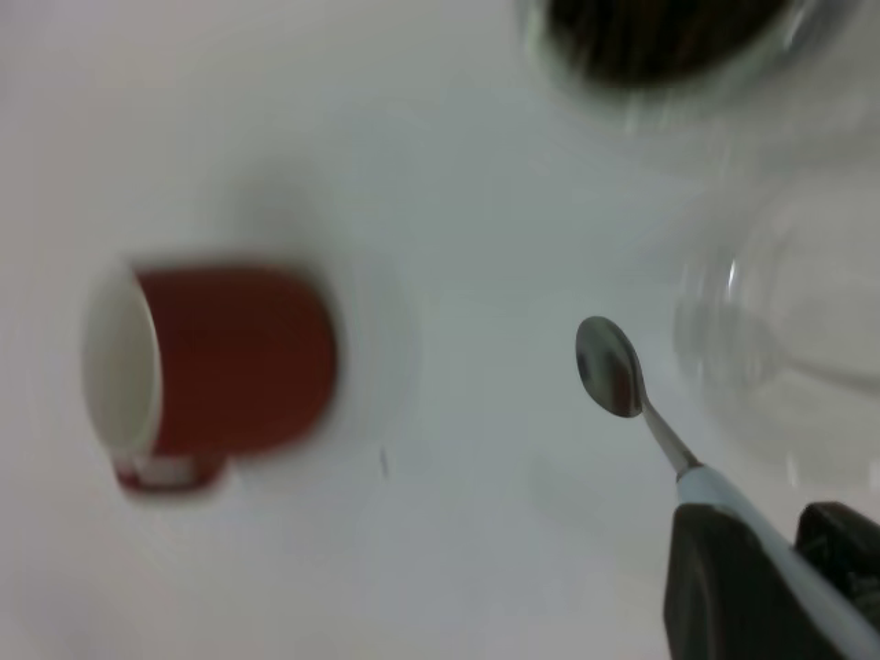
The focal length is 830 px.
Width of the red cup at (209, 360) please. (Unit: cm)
11.0 centimeters
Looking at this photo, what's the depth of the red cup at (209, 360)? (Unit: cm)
33.3 centimeters
